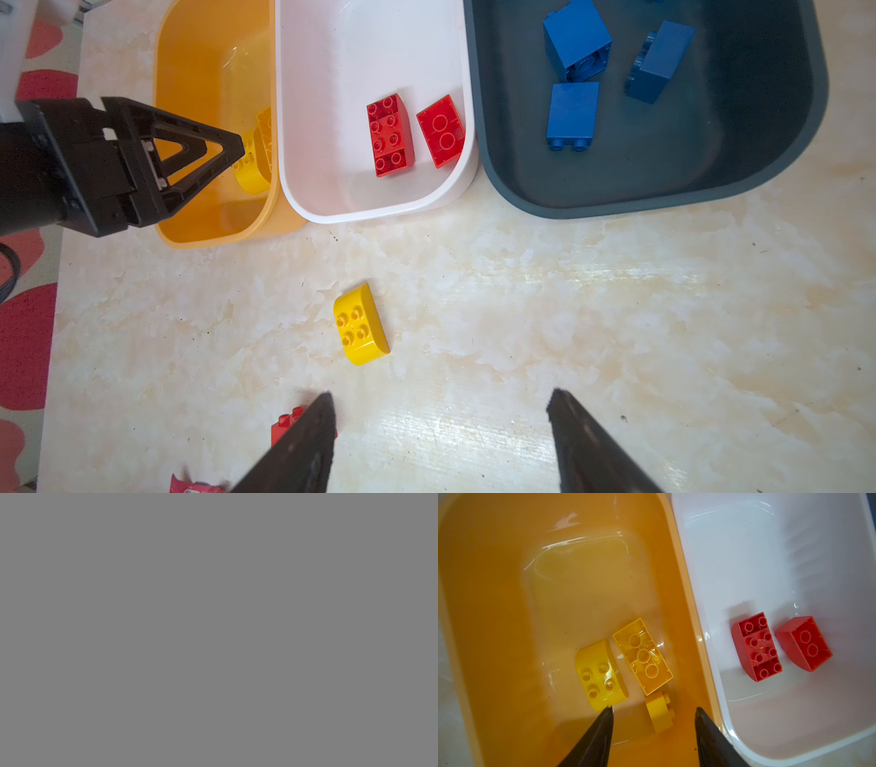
Relative to the jaws, the side-to-side position of the yellow container at (x=497, y=611) is 5 inches left.
The small round yellow brick at (x=659, y=712) sits 3 inches from the gripper's fingertips.
In image space, the end effector points at the yellow container at (x=497, y=611) after moving up.
